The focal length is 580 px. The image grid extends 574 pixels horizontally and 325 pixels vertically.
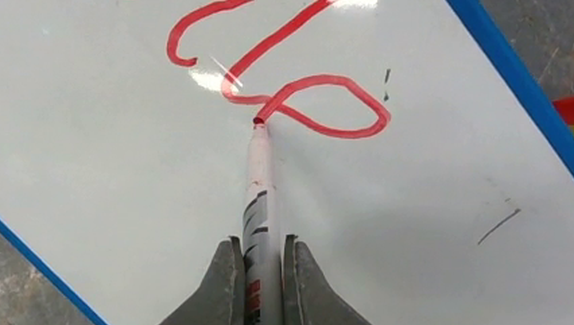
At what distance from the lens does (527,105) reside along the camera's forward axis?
158mm

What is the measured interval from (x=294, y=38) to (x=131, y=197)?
9.3 centimetres

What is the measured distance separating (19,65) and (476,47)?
153 mm

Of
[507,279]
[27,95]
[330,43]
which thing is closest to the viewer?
[330,43]

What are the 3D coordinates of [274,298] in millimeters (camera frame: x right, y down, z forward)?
(-2, 25, 105)

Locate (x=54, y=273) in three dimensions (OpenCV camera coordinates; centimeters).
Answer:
(-10.5, 5.0, 25.8)

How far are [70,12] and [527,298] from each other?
0.175 meters

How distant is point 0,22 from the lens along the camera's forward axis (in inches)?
7.82

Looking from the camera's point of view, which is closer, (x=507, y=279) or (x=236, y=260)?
(x=236, y=260)

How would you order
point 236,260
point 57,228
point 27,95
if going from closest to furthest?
1. point 236,260
2. point 27,95
3. point 57,228

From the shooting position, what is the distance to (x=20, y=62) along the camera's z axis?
0.670 feet

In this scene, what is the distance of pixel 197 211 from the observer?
0.214m

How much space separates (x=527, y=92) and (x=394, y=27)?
0.129 feet

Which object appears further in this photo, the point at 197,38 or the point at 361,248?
the point at 361,248

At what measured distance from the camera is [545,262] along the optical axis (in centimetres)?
18.1

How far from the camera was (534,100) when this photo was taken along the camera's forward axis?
157 millimetres

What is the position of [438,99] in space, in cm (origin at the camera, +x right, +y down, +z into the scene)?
(4.3, -1.8, 16.6)

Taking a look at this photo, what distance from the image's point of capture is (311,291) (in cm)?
10.2

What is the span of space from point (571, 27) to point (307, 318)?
32.5cm

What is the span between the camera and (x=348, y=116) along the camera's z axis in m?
0.177

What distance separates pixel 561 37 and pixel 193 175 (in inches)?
9.99

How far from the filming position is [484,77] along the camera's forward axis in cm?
15.9

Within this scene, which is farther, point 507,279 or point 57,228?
point 57,228
